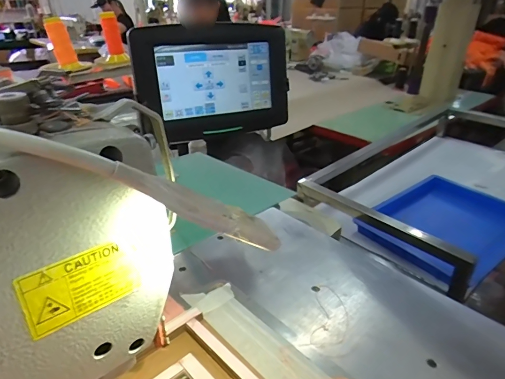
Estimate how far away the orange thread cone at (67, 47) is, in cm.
86.2
